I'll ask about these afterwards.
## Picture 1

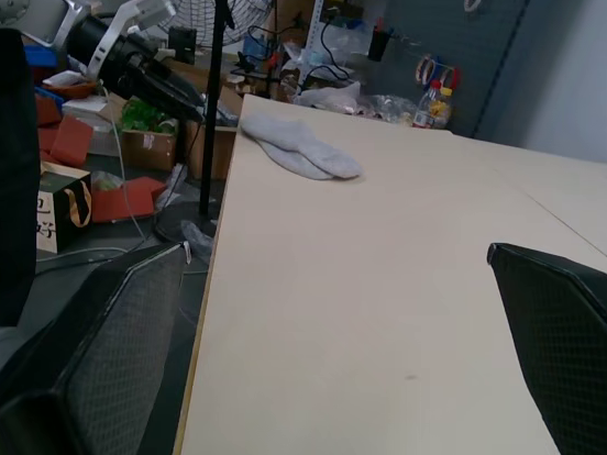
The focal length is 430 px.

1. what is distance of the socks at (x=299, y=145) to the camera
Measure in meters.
About 0.525 m.
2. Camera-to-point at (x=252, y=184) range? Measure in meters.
About 0.428 m.
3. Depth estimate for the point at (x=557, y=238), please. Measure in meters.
About 0.452 m.
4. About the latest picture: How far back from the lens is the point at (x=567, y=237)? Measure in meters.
About 0.464 m.
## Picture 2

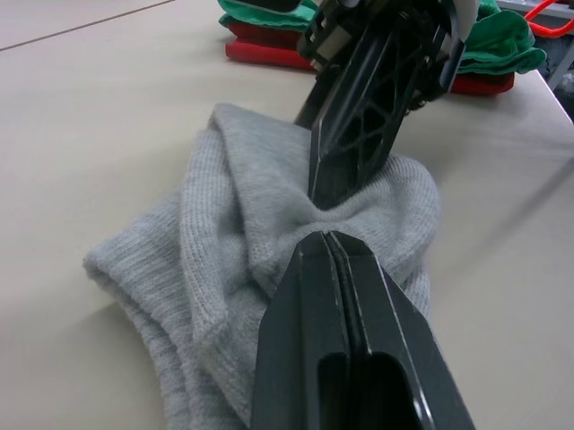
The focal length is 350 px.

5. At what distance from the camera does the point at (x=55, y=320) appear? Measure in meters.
About 0.095 m.
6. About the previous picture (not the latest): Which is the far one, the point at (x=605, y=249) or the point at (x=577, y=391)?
The point at (x=605, y=249).
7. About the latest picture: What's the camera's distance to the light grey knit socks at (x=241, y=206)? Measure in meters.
About 0.099 m.
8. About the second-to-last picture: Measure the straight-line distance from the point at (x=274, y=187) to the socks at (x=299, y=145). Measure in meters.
About 0.111 m.
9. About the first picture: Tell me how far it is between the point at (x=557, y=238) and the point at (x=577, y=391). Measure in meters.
About 0.448 m.
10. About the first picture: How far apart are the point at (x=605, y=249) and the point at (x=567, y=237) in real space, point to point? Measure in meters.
About 0.039 m.
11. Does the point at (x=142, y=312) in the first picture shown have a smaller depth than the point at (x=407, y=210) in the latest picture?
Yes.
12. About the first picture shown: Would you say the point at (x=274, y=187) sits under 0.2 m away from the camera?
No.
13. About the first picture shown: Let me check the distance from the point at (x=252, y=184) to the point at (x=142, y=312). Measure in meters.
About 0.357 m.
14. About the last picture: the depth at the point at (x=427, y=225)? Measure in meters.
About 0.106 m.
